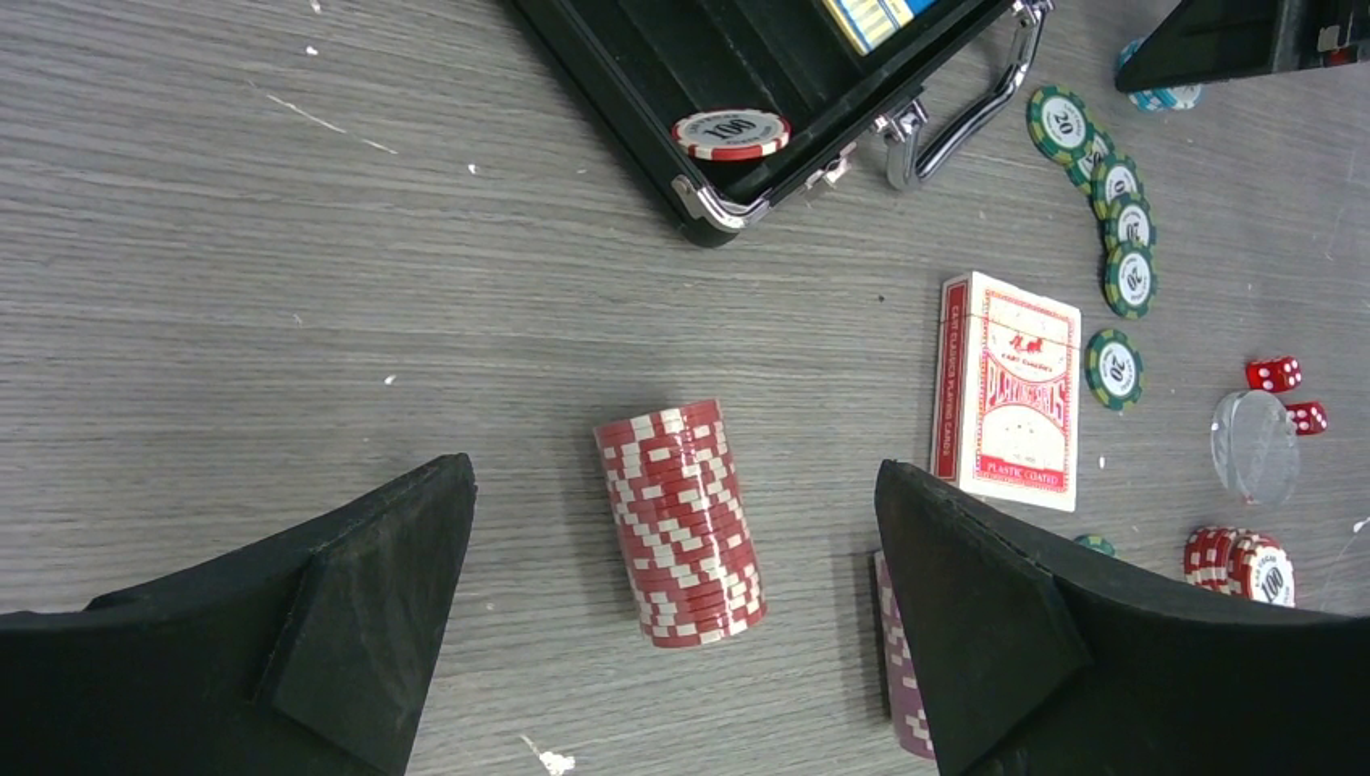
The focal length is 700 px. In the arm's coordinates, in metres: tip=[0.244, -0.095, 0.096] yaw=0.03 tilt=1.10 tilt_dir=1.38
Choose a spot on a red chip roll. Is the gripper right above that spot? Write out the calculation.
Red chip roll: pixel (672, 485)
Going straight down, the gripper lands at: (567, 491)
Error right in the image ≈ 0.020 m
Error up in the image ≈ 0.000 m
Image right, in the arm's axes = (cos(yaw), sin(yaw)) = (cos(0.03), sin(0.03)) = (1.000, 0.030)
Image up, in the arm's axes = (-sin(yaw), cos(yaw)) = (-0.030, 1.000)
Move = error right × image right + error up × image up = 0.020 × (1.000, 0.030) + 0.000 × (-0.030, 1.000) = (0.020, 0.001) m
Goal = tip + move = (0.244, -0.095) + (0.020, 0.001) = (0.264, -0.094) m
Distance to move = √(0.020² + 0.001²) = 0.02002 m
Lined up (within 0.02 m)? 0.02002 ≥ 0.02, so no
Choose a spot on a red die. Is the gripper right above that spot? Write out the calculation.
Red die: pixel (1272, 375)
Going straight down, the gripper lands at: (567, 491)
Error right in the image ≈ 0.389 m
Error up in the image ≈ 0.069 m
Image right, in the arm's axes = (cos(yaw), sin(yaw)) = (cos(0.03), sin(0.03)) = (1.000, 0.030)
Image up, in the arm's axes = (-sin(yaw), cos(yaw)) = (-0.030, 1.000)
Move = error right × image right + error up × image up = 0.389 × (1.000, 0.030) + 0.069 × (-0.030, 1.000) = (0.387, 0.081) m
Goal = tip + move = (0.244, -0.095) + (0.387, 0.081) = (0.631, -0.014) m
Distance to move = √(0.387² + 0.081²) = 0.395 m
Lined up (within 0.02 m)? 0.395 ≥ 0.02, so no
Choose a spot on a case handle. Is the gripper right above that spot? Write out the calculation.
Case handle: pixel (910, 165)
Going straight down, the gripper lands at: (567, 491)
Error right in the image ≈ 0.129 m
Error up in the image ≈ 0.131 m
Image right, in the arm's axes = (cos(yaw), sin(yaw)) = (cos(0.03), sin(0.03)) = (1.000, 0.030)
Image up, in the arm's axes = (-sin(yaw), cos(yaw)) = (-0.030, 1.000)
Move = error right × image right + error up × image up = 0.129 × (1.000, 0.030) + 0.131 × (-0.030, 1.000) = (0.125, 0.135) m
Goal = tip + move = (0.244, -0.095) + (0.125, 0.135) = (0.369, 0.040) m
Distance to move = √(0.125² + 0.135²) = 0.184 m
Lined up (within 0.02 m)? 0.184 ≥ 0.02, so no
